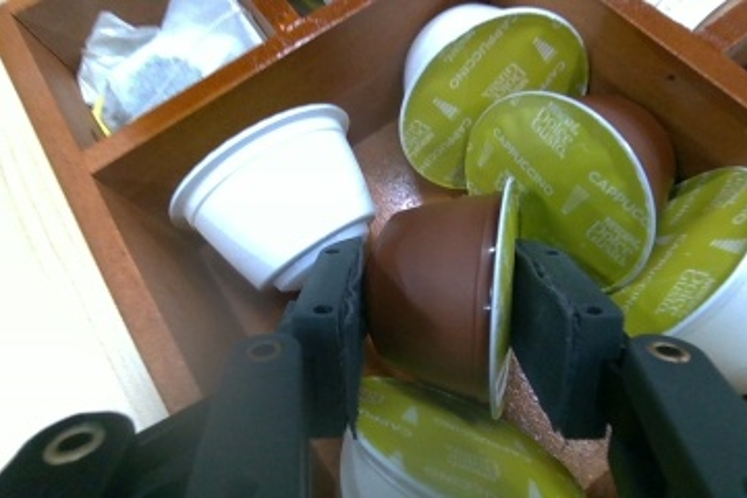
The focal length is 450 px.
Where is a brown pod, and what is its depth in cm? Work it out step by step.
Location: (631, 119)
Edges: (609, 95), (672, 186)
Span in the image = √((672 − 609)² + (186 − 95)²) = 111 px
Physical span ≈ 2.6 cm
Depth = focal length × physical span ÷ span in the image = 450 × 2.6 ÷ 111 = 10.5 cm
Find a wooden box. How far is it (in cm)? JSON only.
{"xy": [328, 59], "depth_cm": 11.7}
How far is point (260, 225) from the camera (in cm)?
10.2
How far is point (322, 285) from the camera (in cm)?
7.8
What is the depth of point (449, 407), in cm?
8.1
